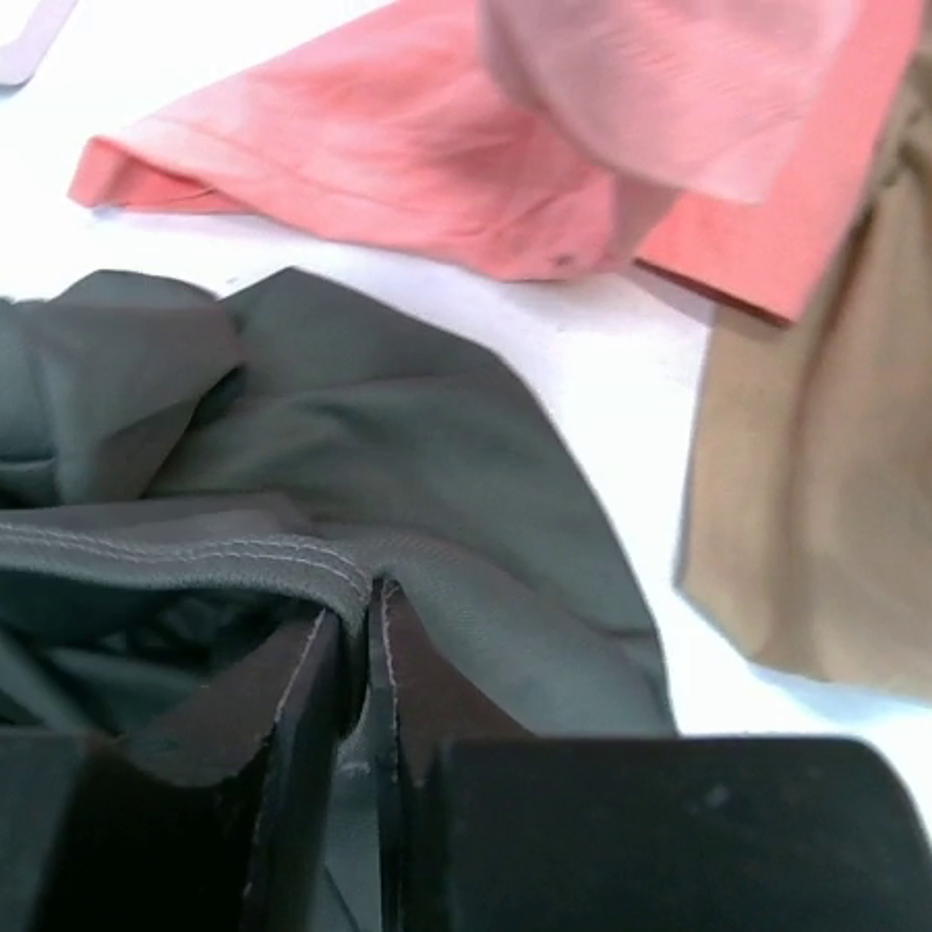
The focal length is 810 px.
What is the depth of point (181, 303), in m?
0.28
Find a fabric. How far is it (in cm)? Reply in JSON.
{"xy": [375, 135], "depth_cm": 32.5}
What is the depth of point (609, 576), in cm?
27.3
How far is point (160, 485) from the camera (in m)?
0.26
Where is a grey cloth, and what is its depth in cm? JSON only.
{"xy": [274, 415], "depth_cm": 28.2}
